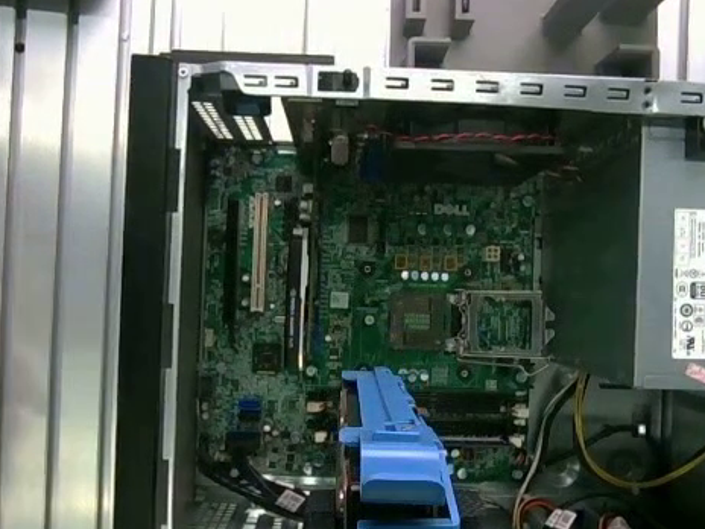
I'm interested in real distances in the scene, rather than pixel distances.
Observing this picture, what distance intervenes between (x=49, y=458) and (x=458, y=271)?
342 mm

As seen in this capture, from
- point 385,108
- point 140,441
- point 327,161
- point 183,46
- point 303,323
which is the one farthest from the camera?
point 183,46

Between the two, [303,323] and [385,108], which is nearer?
[385,108]

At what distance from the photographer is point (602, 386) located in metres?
0.46

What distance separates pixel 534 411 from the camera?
1.483 feet

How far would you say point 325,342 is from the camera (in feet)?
1.45

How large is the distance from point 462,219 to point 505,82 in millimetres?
164

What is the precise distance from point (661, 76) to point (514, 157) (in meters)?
0.23

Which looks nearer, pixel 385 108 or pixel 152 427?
pixel 152 427

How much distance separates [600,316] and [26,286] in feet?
1.34

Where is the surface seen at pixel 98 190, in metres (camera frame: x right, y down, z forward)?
(-0.196, -0.056, 0.464)

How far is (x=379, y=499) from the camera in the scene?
124 millimetres

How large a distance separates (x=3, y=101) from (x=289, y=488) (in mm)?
364

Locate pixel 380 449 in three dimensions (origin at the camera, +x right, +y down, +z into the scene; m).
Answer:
(0.006, 0.042, 0.135)

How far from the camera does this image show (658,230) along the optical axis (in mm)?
312

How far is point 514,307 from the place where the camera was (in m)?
0.45

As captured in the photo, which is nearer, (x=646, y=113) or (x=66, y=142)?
(x=646, y=113)

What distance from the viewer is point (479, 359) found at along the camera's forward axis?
44.5 cm

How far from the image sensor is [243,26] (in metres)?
0.47

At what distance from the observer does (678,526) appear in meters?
0.41

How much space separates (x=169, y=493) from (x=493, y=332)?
0.844 feet

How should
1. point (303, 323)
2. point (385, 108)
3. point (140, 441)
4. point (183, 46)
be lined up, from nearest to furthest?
point (140, 441) → point (385, 108) → point (303, 323) → point (183, 46)

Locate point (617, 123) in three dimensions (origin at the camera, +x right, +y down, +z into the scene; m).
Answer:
(0.142, -0.075, 0.324)
